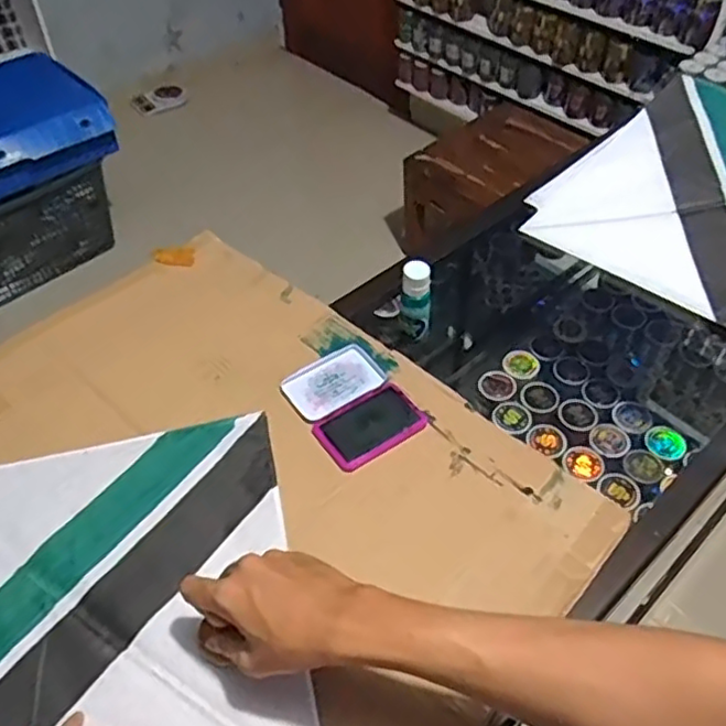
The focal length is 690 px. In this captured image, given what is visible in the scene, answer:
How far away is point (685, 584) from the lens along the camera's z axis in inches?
98.20

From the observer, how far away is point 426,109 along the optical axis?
272.9 centimetres

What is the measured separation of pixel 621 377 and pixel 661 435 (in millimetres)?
112

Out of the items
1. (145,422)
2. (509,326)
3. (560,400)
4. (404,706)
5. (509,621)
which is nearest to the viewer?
(509,621)

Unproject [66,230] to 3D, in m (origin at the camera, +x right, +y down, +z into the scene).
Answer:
(-0.907, -0.406, 2.158)

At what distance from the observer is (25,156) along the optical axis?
189.1cm

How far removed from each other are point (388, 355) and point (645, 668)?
452 mm

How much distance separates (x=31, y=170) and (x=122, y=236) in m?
0.423

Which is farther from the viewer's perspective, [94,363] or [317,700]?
[94,363]

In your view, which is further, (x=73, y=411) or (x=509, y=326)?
(x=509, y=326)

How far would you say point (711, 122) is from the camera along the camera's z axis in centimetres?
91.2

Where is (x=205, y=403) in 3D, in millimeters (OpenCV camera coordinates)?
(-163, 42, 727)

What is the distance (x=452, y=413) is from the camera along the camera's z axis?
27.70 inches

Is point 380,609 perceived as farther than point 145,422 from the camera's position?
No

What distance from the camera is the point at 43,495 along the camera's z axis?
65.4cm

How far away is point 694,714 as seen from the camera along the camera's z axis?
1.157ft

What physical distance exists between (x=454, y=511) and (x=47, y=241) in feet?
6.195

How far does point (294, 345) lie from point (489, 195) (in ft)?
4.275

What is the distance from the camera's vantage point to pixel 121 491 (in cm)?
64.6

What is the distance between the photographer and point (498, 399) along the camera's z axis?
1.005 meters

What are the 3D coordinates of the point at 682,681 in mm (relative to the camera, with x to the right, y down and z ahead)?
(169, 168, 357)

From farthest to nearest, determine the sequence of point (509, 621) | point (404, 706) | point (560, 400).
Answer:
point (560, 400) > point (404, 706) > point (509, 621)

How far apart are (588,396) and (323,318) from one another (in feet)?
1.462
